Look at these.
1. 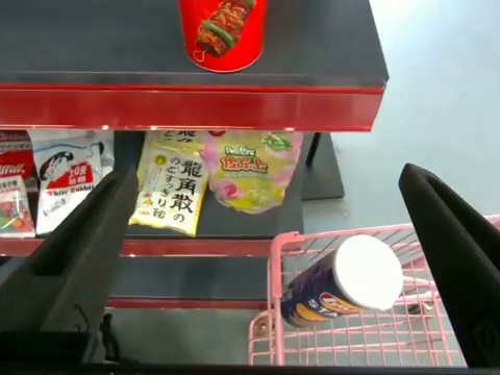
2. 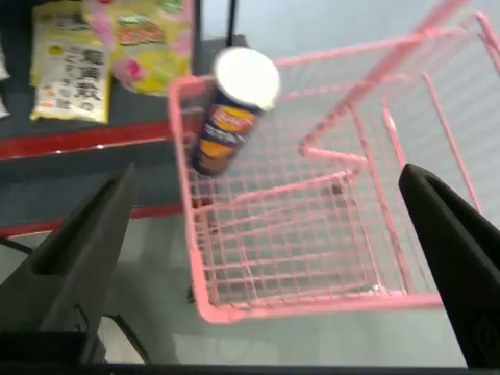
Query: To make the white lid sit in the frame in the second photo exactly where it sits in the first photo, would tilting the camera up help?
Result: yes
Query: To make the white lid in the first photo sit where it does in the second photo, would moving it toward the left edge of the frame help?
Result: yes
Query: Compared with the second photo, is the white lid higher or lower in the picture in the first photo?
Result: lower
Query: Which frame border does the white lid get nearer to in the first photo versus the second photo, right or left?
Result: right
